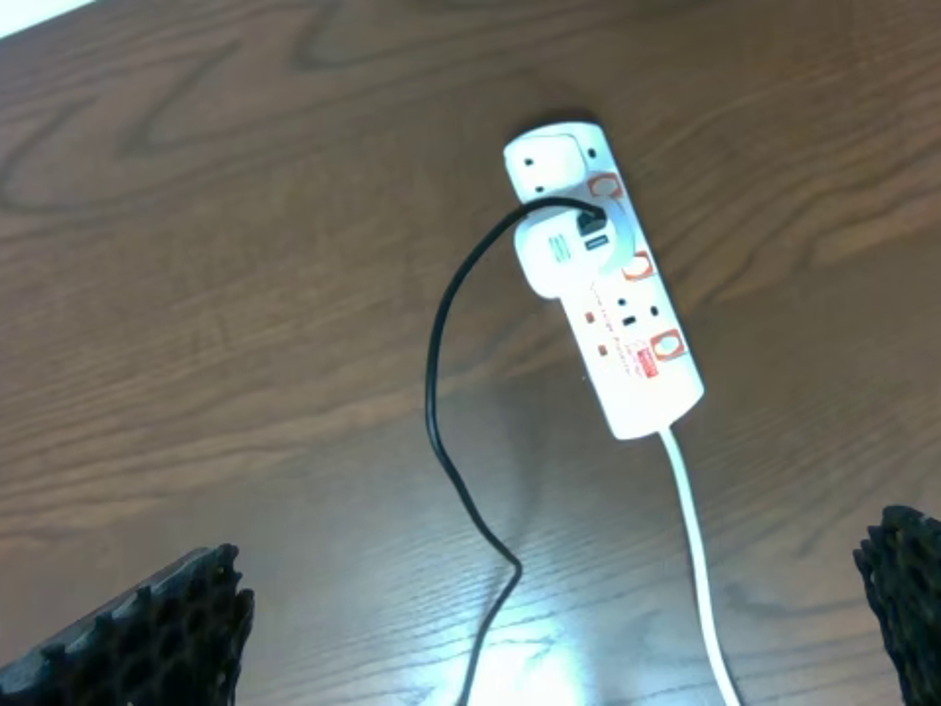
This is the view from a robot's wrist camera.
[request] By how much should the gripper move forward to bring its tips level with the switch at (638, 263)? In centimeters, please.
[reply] 32.5 cm
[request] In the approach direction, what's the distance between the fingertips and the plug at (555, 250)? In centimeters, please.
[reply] 29.7 cm
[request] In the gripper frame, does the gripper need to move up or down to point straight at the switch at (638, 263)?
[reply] down
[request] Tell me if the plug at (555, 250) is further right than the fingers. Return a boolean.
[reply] true
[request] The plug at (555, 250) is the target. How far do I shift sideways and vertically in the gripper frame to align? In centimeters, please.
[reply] right 1.4 cm, down 3.2 cm
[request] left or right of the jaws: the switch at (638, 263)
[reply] right
